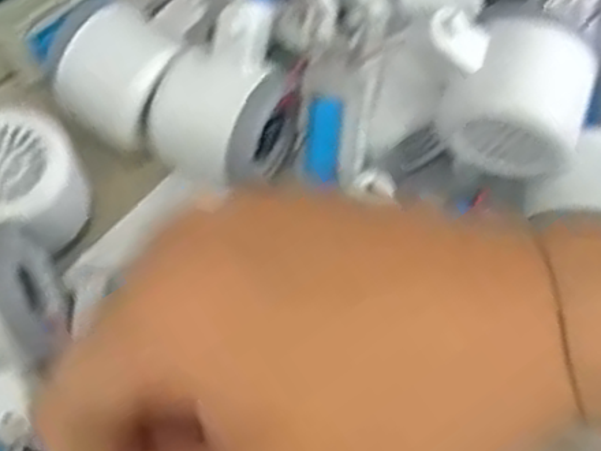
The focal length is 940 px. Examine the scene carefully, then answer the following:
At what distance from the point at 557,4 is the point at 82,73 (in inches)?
8.39

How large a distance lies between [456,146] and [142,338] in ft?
0.736

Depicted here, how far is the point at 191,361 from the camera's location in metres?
0.204

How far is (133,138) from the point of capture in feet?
1.418

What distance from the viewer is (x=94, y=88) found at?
0.429 metres

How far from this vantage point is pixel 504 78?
373 mm

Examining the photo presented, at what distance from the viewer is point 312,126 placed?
0.423 meters

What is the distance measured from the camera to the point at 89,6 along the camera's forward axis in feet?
1.536

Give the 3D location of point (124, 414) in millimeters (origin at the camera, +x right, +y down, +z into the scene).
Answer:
(-39, 42, 208)

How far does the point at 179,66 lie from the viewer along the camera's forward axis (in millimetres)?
422

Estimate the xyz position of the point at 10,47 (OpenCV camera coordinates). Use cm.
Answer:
(-14.7, -9.1, 48.0)

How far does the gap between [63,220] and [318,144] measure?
4.64 inches

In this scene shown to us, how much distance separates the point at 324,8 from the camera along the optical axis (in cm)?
41.3

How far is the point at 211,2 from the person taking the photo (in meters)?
0.457

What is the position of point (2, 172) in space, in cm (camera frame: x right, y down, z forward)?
(-12.8, -2.3, 40.5)
